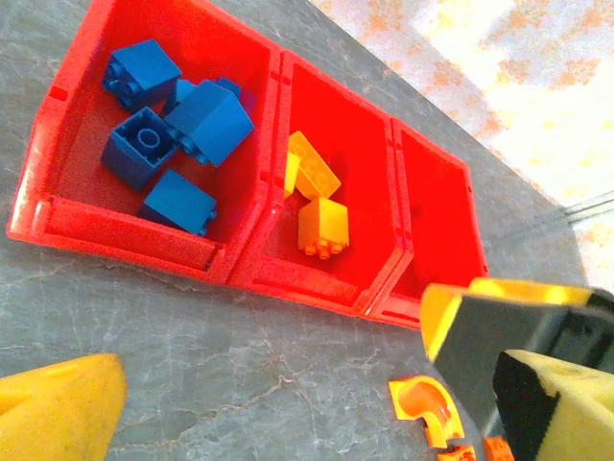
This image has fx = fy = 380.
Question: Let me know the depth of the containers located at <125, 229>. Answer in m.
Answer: about 0.210 metres

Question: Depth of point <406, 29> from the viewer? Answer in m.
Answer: about 0.539 metres

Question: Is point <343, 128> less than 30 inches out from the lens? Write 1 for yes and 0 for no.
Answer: 1

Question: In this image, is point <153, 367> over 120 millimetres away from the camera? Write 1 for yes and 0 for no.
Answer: 1

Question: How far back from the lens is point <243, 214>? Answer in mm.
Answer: about 231 millimetres

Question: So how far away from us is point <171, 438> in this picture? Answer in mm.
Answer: about 225 millimetres

